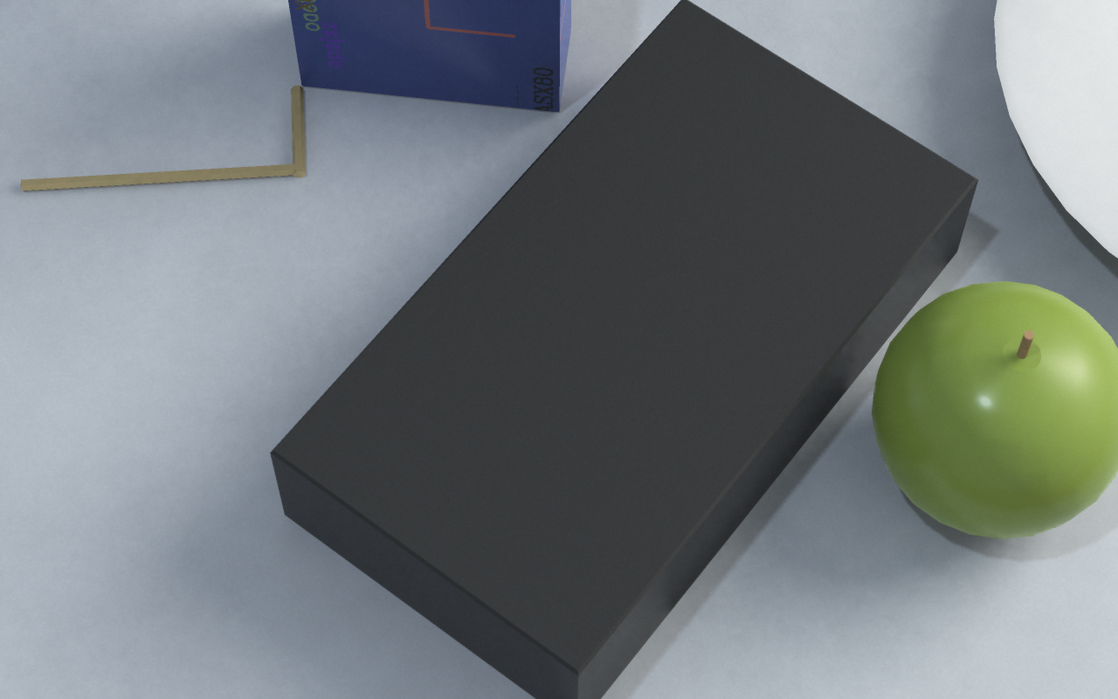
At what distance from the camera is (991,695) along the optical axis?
2.032ft

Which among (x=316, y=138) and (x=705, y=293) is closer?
(x=705, y=293)

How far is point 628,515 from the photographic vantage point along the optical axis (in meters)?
0.599

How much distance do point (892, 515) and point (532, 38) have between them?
6.33 inches

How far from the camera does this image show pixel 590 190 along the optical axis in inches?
25.27

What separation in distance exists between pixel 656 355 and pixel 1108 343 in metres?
0.112

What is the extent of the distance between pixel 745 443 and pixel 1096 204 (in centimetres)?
13.0

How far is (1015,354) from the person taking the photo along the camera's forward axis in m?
0.597

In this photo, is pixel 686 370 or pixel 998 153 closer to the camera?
pixel 686 370

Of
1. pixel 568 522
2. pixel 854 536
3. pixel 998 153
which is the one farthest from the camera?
pixel 998 153

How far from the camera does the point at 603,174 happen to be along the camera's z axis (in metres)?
0.644

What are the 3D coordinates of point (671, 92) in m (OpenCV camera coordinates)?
(0.030, -0.068, 0.656)

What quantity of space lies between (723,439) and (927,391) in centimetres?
5.1

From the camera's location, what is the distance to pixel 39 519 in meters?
0.641

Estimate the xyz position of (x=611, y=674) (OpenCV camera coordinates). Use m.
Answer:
(0.013, 0.081, 0.612)

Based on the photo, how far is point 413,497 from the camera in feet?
1.972

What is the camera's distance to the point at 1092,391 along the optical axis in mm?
597

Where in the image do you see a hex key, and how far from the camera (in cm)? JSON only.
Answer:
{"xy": [195, 174], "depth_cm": 68.6}
